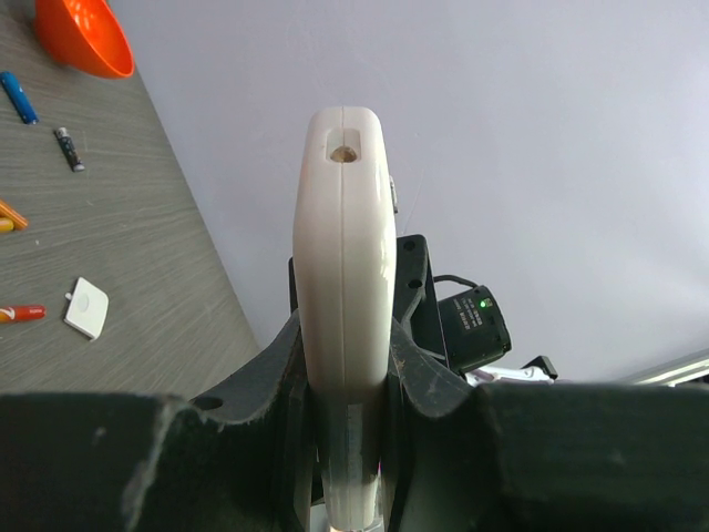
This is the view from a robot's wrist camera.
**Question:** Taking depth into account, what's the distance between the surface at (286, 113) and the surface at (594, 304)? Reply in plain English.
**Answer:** Taking depth into account, the surface at (286, 113) and the surface at (594, 304) are 63.6 centimeters apart.

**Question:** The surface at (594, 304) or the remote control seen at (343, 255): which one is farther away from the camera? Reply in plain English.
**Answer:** Of the surface at (594, 304) and the remote control seen at (343, 255), the more remote from the camera is the surface at (594, 304).

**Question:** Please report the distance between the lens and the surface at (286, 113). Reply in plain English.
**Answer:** The camera is separated from the surface at (286, 113) by 71.6 centimeters.

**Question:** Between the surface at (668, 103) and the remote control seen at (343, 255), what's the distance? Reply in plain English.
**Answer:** The real-world distance between the surface at (668, 103) and the remote control seen at (343, 255) is approximately 87.6 centimeters.

